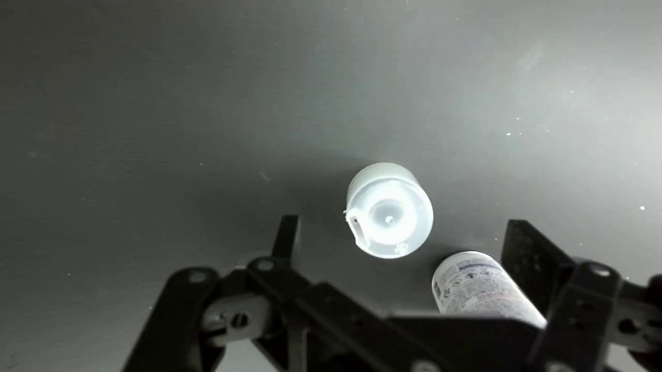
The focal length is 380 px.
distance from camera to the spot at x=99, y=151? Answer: 31.6 centimetres
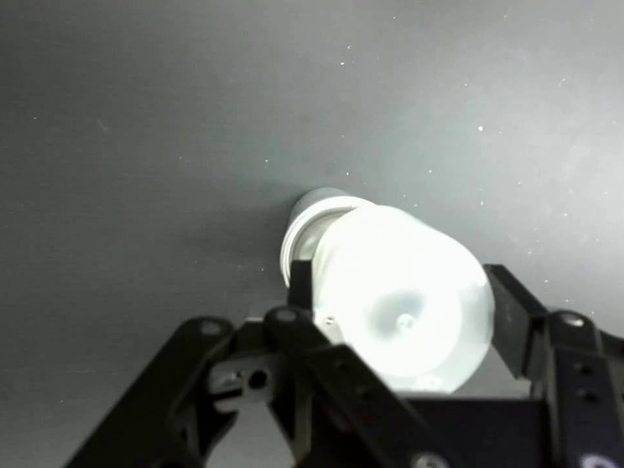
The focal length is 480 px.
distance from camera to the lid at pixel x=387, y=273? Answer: 16.3 centimetres
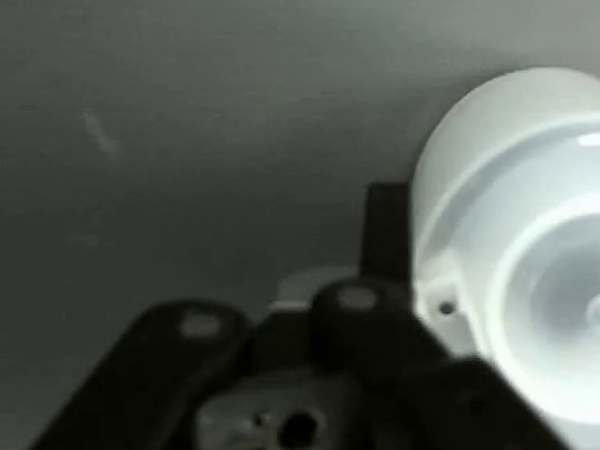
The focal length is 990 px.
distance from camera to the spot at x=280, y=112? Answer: 20.6 centimetres
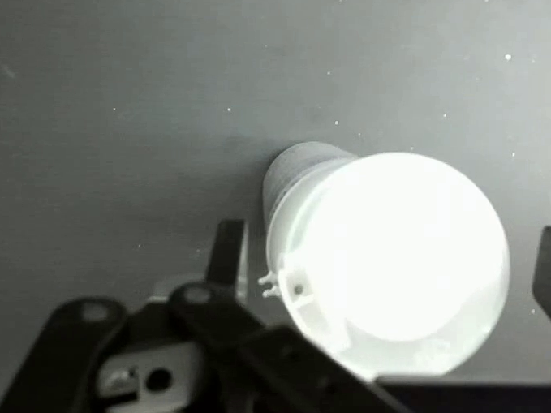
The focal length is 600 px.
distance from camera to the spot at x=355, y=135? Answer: 36.5 centimetres
